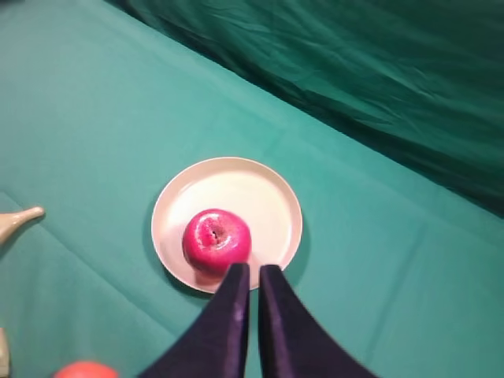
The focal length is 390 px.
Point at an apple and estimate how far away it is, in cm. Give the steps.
Position in the image: (216, 239)
Endpoints: (186, 261), (245, 222)
Size in pixels = √((245 − 186)² + (261 − 222)²) = 71 px
Physical size ≈ 7.5 cm
Distance = focal length × physical size ÷ size in pixels = 390 × 7.5 ÷ 71 = 41.2 cm
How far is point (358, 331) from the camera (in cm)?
43.6
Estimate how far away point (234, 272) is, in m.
0.108
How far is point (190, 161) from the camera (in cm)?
55.0
